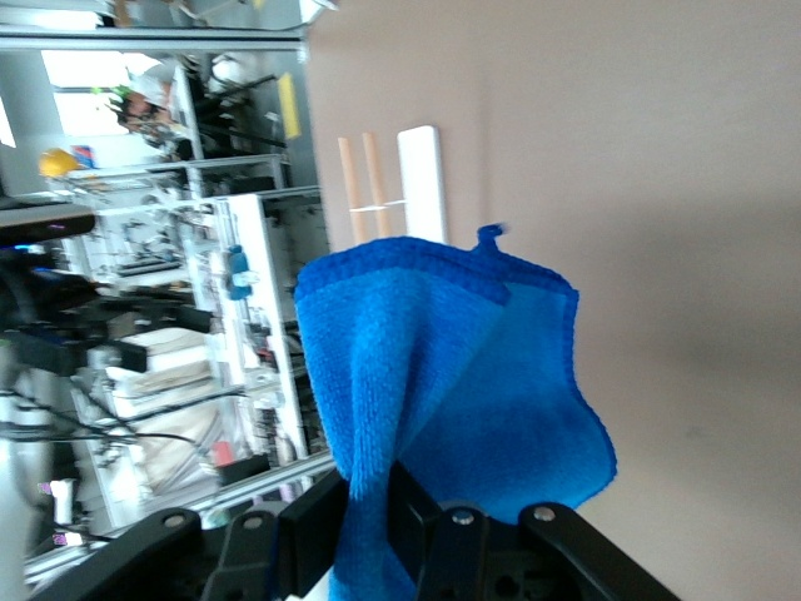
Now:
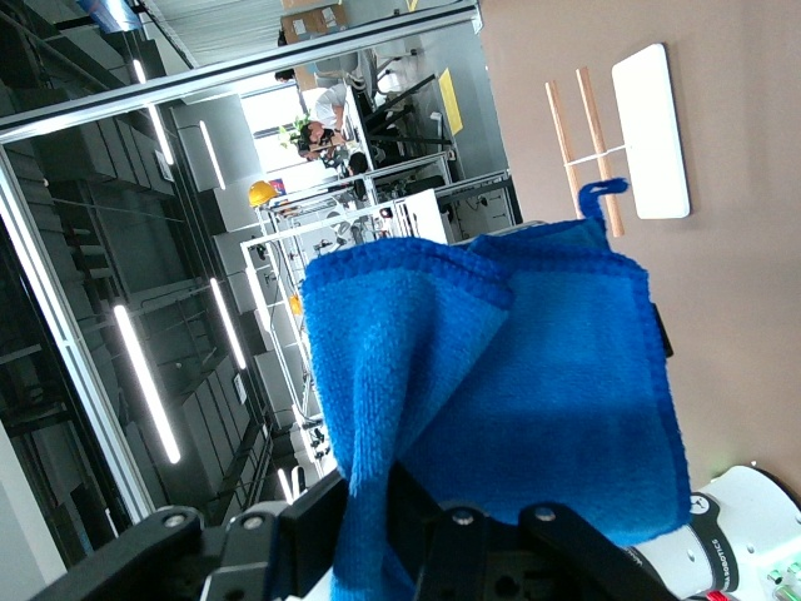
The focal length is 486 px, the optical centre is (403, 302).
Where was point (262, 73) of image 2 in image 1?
[58, 48]
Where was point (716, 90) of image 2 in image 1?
[463, 175]
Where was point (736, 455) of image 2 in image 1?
hidden
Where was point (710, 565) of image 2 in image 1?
hidden
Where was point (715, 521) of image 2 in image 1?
hidden
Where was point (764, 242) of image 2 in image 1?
hidden
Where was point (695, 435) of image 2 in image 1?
hidden
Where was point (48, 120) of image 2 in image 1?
out of view
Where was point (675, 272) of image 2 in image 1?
hidden
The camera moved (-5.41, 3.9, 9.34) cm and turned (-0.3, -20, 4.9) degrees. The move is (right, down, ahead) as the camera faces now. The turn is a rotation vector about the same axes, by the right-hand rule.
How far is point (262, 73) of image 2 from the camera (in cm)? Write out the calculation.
Match in image 1: (58, 48)
Lens distortion: small
Corrected for the turn = (58, 48) rotated by (0.3, 20, -4.9) degrees = (253, 105)
Parallax in y = 105 − 73 = 32 px
Pixels from centre = 105 − 302 = -197 px
Depth = (focal length × move down − pixels from centre × move ahead) ÷ parallax = (486 × 3.9 − (-197) × 9.34) ÷ 32 = (1895.4 − (-1839.98)) ÷ 32 = 3735.38 ÷ 32 = 116.7 cm
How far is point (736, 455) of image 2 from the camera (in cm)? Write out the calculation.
Match in image 1: hidden, so can't triangulate
Estimated depth ≈ 74.6 cm
